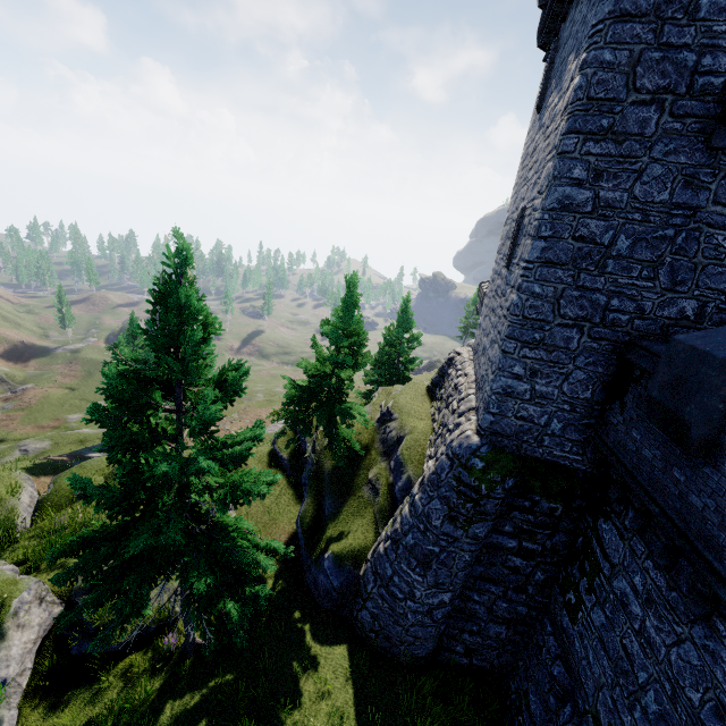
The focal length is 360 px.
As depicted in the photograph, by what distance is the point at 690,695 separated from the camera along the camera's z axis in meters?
6.28

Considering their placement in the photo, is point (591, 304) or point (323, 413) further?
point (323, 413)

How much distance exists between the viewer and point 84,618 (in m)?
11.6

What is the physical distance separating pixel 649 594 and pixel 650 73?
1094 centimetres

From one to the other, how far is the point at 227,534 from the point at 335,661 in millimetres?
6675

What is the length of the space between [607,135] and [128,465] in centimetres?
1293

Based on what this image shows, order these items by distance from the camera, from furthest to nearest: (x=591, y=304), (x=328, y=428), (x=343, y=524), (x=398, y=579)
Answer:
(x=328, y=428), (x=343, y=524), (x=398, y=579), (x=591, y=304)

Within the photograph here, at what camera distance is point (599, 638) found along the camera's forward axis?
8.88m

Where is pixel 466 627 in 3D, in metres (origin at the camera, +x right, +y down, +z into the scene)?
(3.42, 8.74, 11.98)

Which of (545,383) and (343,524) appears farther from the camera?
(343,524)

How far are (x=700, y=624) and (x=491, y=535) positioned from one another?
5.25 meters

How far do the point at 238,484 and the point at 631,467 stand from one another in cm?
904

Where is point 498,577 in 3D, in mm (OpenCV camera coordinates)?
(4289, 6801, 11484)

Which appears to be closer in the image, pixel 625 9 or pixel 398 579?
pixel 625 9

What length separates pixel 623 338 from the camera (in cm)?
923

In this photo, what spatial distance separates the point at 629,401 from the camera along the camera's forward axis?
870cm

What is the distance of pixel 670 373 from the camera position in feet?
22.2

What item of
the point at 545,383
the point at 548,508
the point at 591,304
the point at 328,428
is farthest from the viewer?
the point at 328,428

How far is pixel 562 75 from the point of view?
10.4 metres

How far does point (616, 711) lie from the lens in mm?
7879

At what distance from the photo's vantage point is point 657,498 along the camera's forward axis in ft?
23.4

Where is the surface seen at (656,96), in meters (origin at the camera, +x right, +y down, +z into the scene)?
(6.23, -5.65, 7.71)

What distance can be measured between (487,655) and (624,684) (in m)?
5.46
